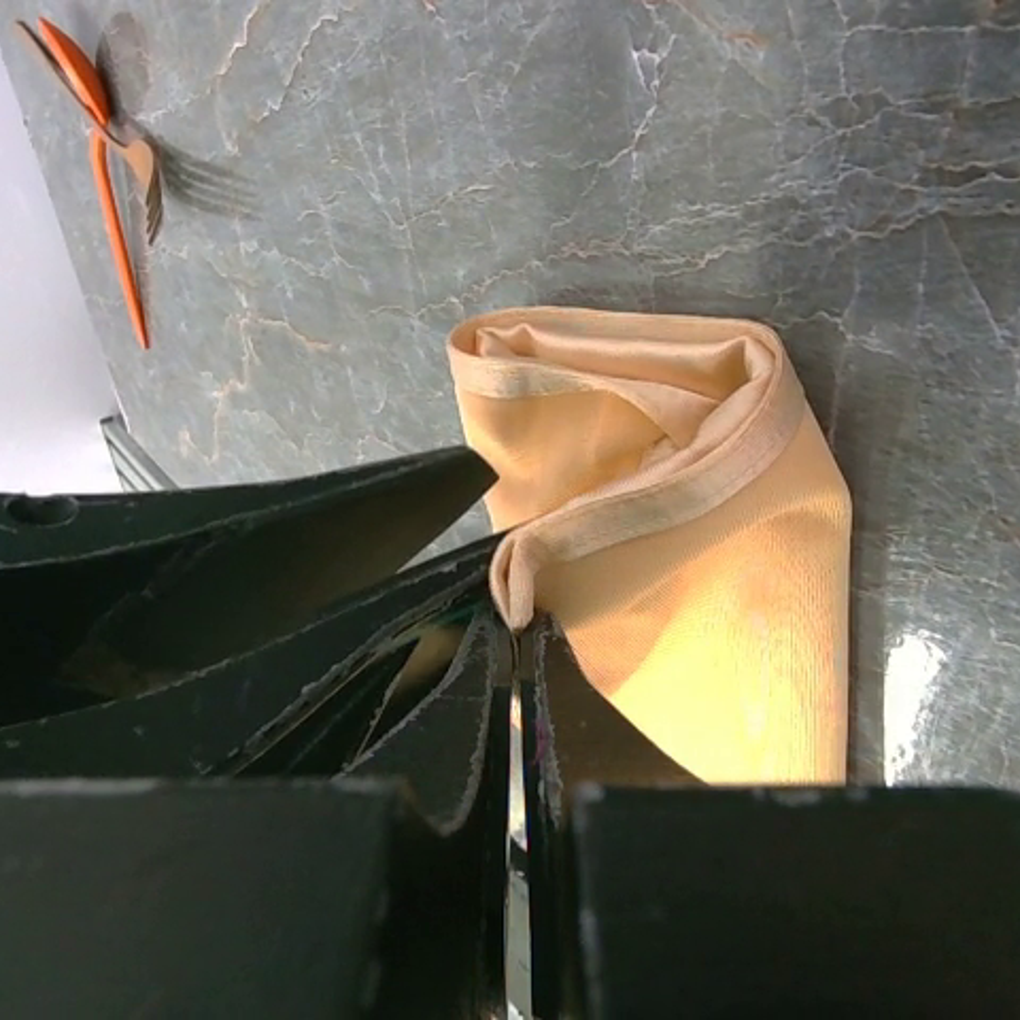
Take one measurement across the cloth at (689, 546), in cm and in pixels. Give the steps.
Real span ≈ 6.2 cm
Edges: (502, 546), (848, 546)
Span in the image = 848 - 502 = 346 px
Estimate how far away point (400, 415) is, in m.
0.267
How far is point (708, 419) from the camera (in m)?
0.140
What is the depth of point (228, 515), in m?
0.137
